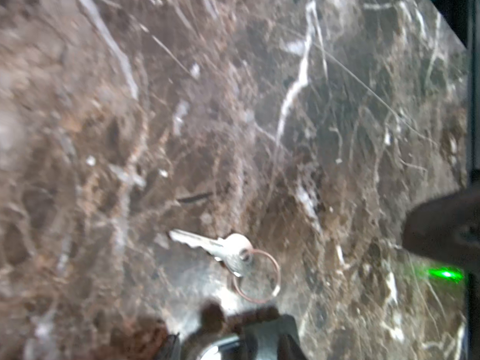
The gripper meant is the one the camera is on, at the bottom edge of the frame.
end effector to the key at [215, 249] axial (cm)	3
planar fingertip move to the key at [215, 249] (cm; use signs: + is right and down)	(0, -2)
